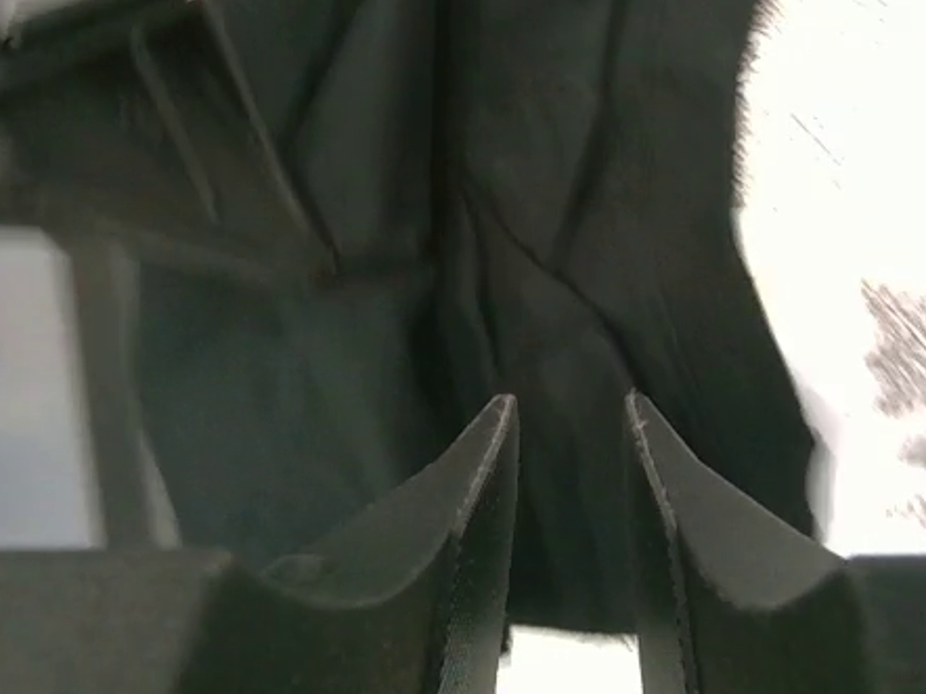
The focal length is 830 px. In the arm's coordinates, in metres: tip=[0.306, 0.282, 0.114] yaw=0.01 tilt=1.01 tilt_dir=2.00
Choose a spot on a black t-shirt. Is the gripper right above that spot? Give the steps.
Black t-shirt: at (579, 114)
Spot straight below the gripper: (757, 384)
Offset right in the picture ≈ -0.056 m
Offset up in the picture ≈ 0.082 m
Picture right, in the arm's axes = (cos(yaw), sin(yaw)) = (cos(0.01), sin(0.01)) = (1.000, 0.010)
Picture up, in the arm's axes = (-sin(yaw), cos(yaw)) = (-0.010, 1.000)
Move = offset right × picture right + offset up × picture up = -0.056 × (1.000, 0.010) + 0.082 × (-0.010, 1.000) = (-0.057, 0.081) m
Target = tip + move = (0.306, 0.282) + (-0.057, 0.081) = (0.249, 0.363) m
Distance to move = √((-0.057)² + 0.081²) = 0.099 m
Lined up (within 0.02 m)? 0.099 ≥ 0.02, so no
